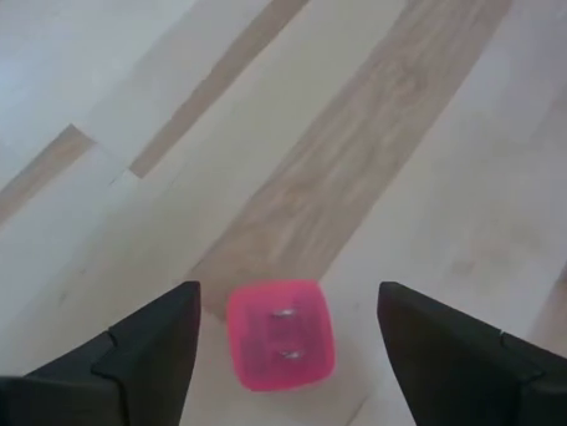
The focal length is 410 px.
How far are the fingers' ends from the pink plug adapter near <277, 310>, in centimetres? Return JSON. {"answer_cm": 2.4}
